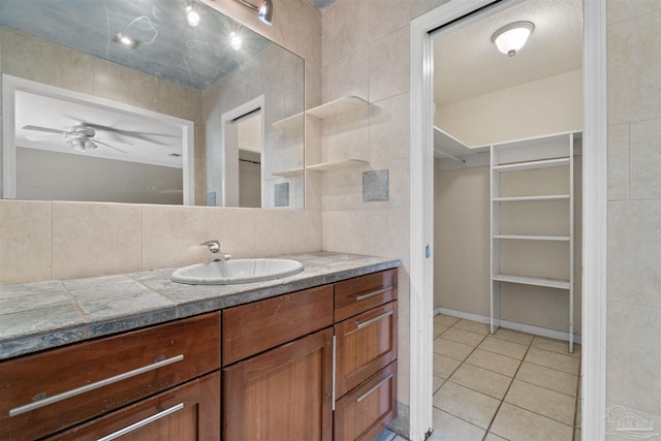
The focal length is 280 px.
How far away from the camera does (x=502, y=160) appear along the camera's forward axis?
9.44ft

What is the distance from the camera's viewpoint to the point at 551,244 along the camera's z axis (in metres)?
2.67

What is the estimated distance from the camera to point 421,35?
1464 millimetres

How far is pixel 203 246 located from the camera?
1389mm

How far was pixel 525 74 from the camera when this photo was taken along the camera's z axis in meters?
2.63

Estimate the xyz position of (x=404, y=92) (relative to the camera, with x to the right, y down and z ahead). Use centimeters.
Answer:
(41, -70, 153)

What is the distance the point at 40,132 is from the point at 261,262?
3.27 ft

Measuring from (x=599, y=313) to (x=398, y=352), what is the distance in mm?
893

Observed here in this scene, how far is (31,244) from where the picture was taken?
982 millimetres

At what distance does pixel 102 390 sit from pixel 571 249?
312 centimetres

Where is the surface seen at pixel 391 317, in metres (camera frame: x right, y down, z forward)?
(0.33, 0.52, 1.50)

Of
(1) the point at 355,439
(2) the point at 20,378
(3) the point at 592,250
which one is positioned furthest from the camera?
(1) the point at 355,439

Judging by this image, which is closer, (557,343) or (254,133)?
(254,133)

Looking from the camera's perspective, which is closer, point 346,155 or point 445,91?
point 346,155

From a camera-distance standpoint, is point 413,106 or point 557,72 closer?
point 413,106

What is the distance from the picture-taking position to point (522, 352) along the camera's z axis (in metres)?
2.38

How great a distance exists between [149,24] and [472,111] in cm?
306

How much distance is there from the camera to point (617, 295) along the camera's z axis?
1.01 metres

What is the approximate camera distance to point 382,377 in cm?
142

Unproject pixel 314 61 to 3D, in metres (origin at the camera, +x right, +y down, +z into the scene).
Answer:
(-0.11, -1.11, 1.95)

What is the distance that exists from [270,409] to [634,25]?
1.82 metres

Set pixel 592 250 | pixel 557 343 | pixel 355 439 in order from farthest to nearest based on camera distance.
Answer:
pixel 557 343 → pixel 355 439 → pixel 592 250

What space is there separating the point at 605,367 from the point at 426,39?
1.65 metres
